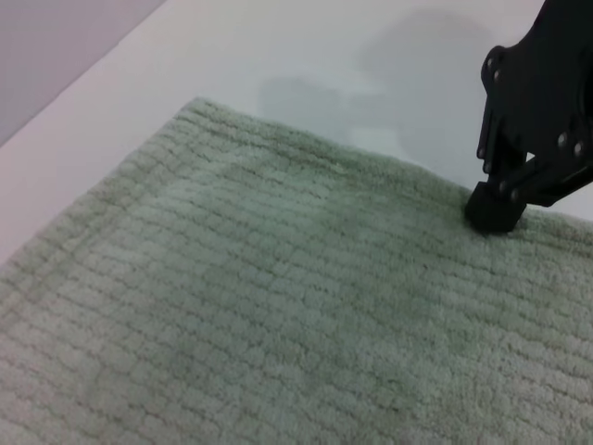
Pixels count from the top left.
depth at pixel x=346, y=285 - 25.4 centimetres
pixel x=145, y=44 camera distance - 39.2 centimetres
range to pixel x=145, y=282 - 26.1 centimetres
